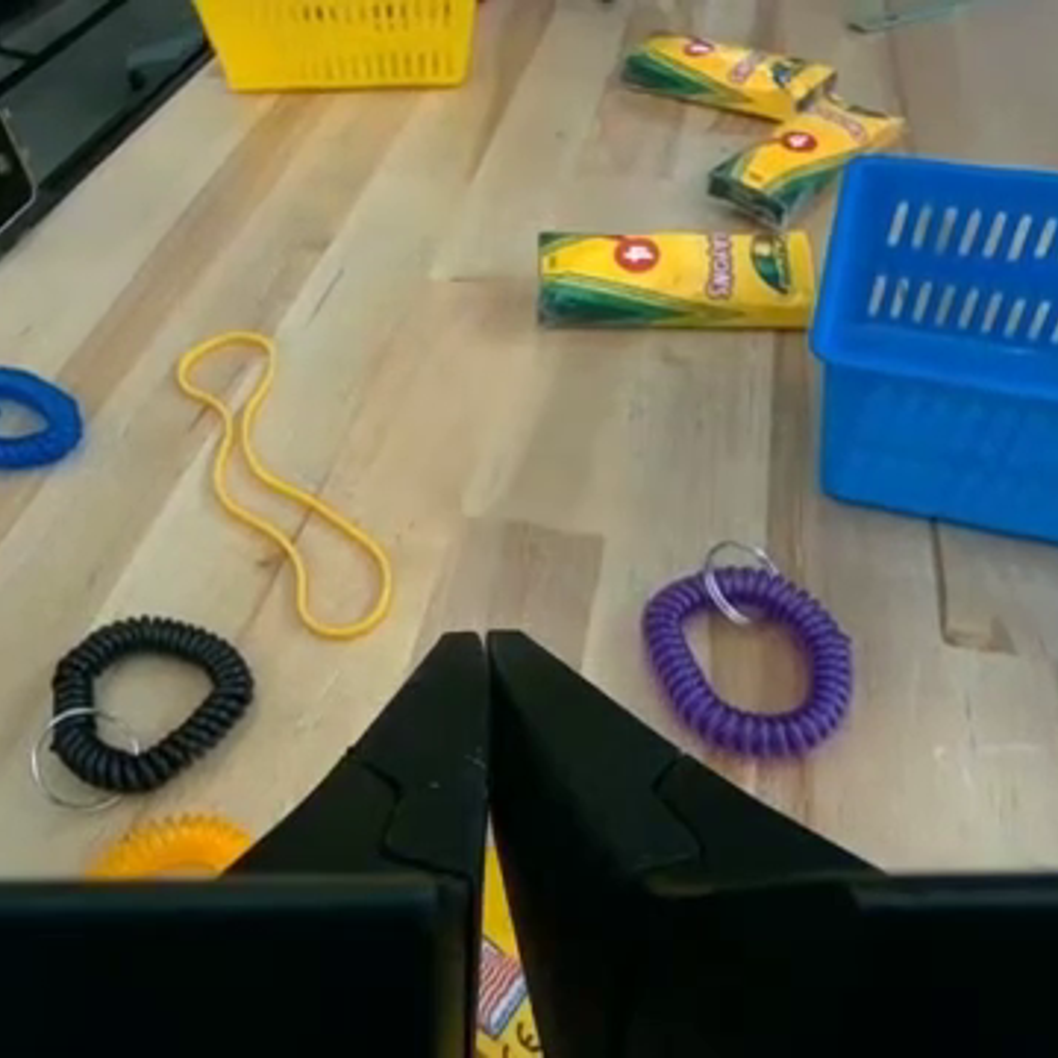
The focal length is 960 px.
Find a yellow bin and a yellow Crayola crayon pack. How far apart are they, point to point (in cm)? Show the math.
Yellow bin: pixel (286, 54), depth ~ 49.7 cm
Yellow Crayola crayon pack: pixel (671, 277), depth ~ 33.1 cm
Gap in the image plane ~ 22.3 cm
Depth gap = 49.7 - 33.1 = 16.6 cm
Distance = sqrt(gap in the image plane**2 + depth gap**2) = sqrt(22.3**2 + 16.6**2) = 27.8 cm
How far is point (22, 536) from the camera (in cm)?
30.2
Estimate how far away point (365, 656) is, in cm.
26.0
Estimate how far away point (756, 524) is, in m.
0.281
